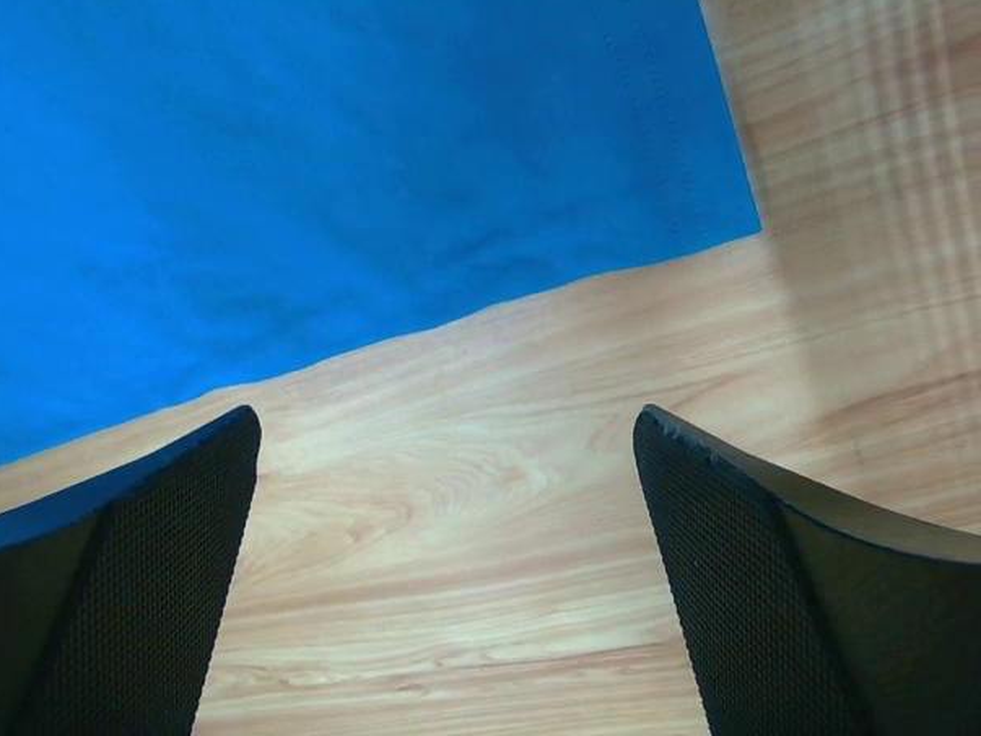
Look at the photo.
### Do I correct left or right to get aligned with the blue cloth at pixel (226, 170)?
left

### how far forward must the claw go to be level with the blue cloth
8.3 cm

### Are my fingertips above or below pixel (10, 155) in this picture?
below

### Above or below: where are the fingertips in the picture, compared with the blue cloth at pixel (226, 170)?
below

